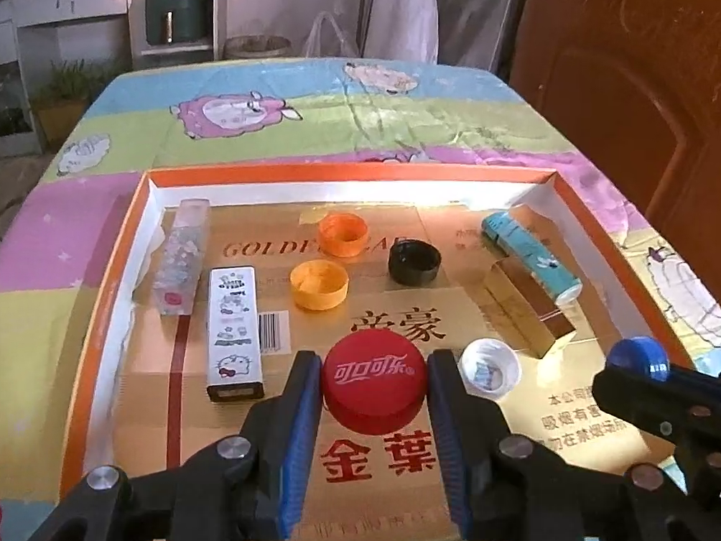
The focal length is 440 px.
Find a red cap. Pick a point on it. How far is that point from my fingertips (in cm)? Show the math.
Where the fingertips would meet: at (376, 363), depth ≈ 13.1 cm
Red cap: at (375, 380), depth ≈ 11.4 cm
Ahead = object depth - fingertip depth = 11.4 - 13.1 = -1.7 cm
Right of the fingertips ≈ 0.0 cm
Down from the fingertips ≈ 0.0 cm
Straight-line distance = sqrt(ahead^2 + right^2 + down^2) = sqrt((-1.7)^2 + 0.0^2 + 0.0^2) = 1.7 cm
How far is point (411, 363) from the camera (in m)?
0.12
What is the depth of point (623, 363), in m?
0.15
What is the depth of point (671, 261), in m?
0.31
